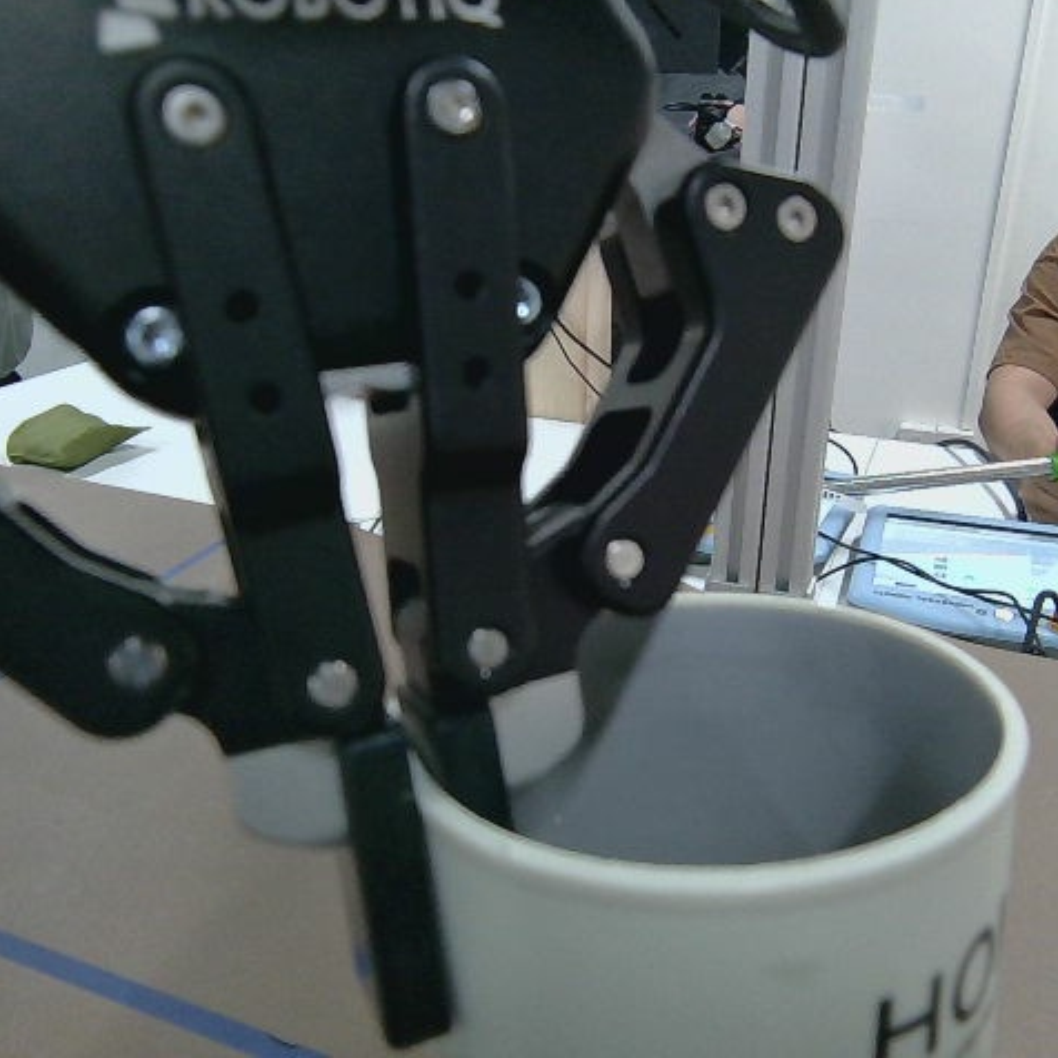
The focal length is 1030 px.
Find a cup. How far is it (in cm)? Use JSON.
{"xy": [721, 841], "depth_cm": 18.0}
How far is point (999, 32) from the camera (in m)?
2.166
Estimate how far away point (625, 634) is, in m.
0.147
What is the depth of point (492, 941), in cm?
11.5
